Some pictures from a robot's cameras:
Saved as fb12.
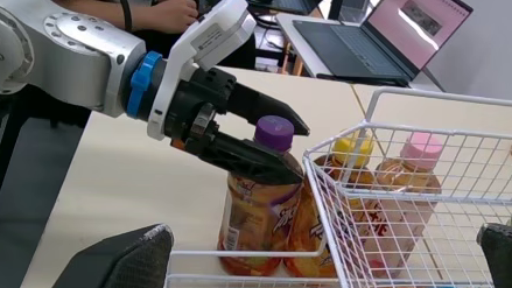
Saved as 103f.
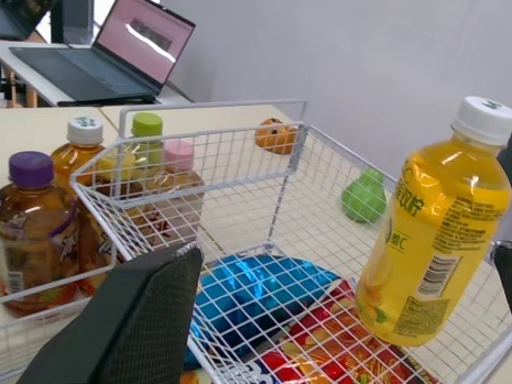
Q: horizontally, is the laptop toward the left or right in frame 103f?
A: left
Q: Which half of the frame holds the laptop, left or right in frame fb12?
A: right
